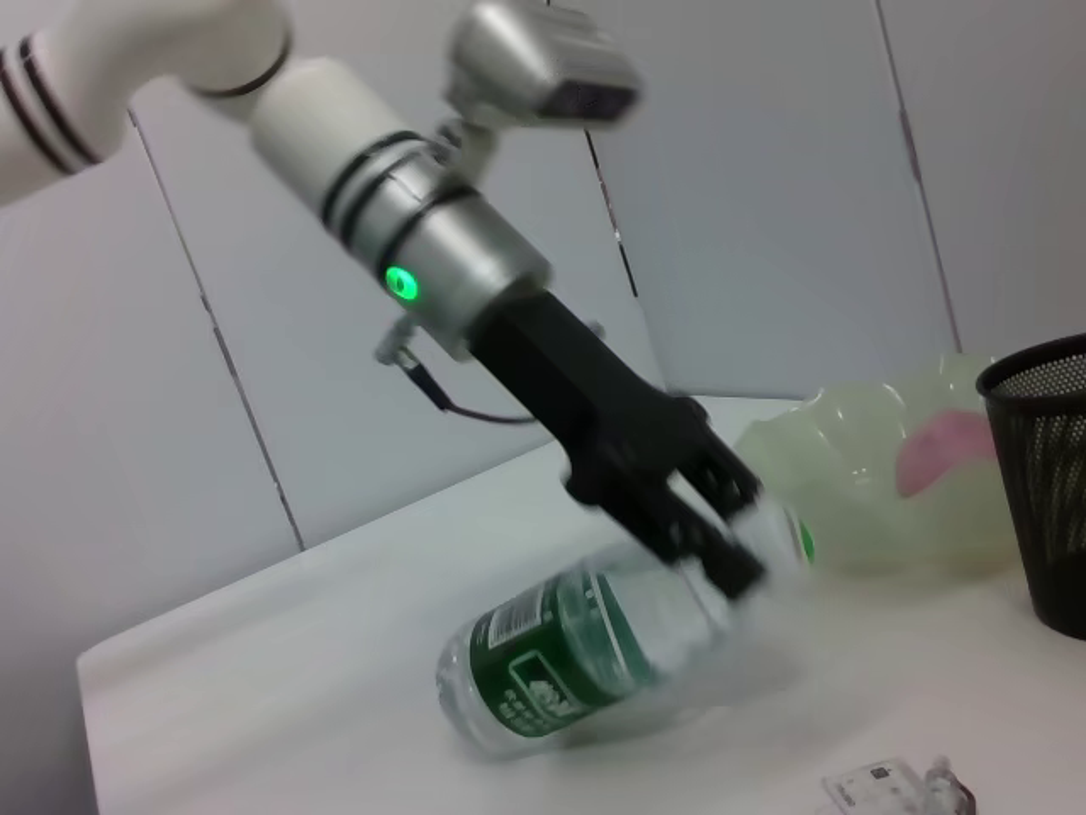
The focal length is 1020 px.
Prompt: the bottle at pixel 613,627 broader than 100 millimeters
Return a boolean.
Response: False

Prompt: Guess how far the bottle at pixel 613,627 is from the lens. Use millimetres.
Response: It's 415 millimeters away.

